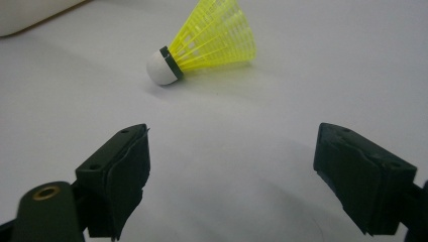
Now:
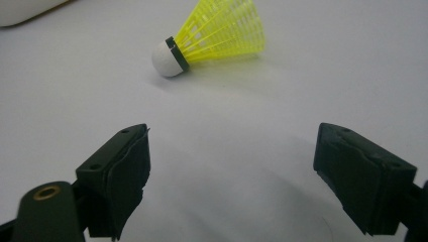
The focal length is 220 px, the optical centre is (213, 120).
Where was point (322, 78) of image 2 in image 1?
[311, 84]
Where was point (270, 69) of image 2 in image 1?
[261, 76]
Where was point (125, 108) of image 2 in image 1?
[121, 116]
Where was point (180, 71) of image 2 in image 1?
[174, 79]
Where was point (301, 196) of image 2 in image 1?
[292, 198]
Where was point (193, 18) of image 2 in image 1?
[186, 28]
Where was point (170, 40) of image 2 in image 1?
[164, 50]
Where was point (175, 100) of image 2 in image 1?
[169, 107]
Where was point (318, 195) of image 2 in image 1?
[309, 197]
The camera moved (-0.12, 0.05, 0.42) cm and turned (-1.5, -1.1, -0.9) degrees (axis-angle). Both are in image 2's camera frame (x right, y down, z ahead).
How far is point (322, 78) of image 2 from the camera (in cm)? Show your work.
Match in image 1: (311, 84)
Lens distortion: small
With the camera's turn undone = (311, 84) rotated by (1.5, 1.1, 0.9) degrees = (317, 79)
Shift in x = 317 − 322 = -5 px, too small to triangulate
Estimated depth ≈ 16.0 cm
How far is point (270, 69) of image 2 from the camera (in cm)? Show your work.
Match in image 1: (261, 76)
Lens distortion: small
With the camera's turn undone = (261, 76) rotated by (1.5, 1.1, 0.9) degrees = (266, 71)
Shift in x = 266 − 270 = -4 px, too small to triangulate
Estimated depth ≈ 17.2 cm
